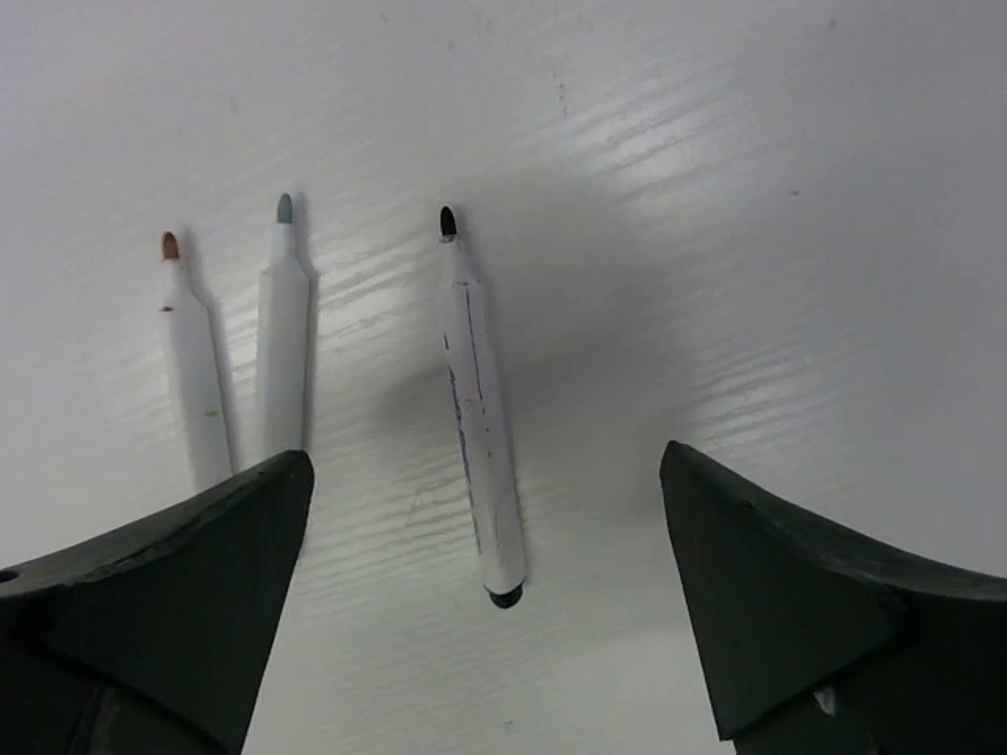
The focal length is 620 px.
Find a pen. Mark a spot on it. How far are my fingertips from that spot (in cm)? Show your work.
Where the fingertips would meet: at (484, 462), depth: about 14.9 cm
Pen: at (474, 376), depth: about 17.0 cm
Forward = object depth - fingertip depth = 17.0 - 14.9 = 2.1 cm
Right of the fingertips: about -0.4 cm
Down from the fingertips: about -2.1 cm
Total distance = sqrt(forward^2 + right^2 + down^2) = sqrt(2.1^2 + (-0.4)^2 + (-2.1)^2) = 3.0 cm
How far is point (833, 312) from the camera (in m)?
0.16
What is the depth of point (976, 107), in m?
0.15
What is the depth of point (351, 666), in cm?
19.9
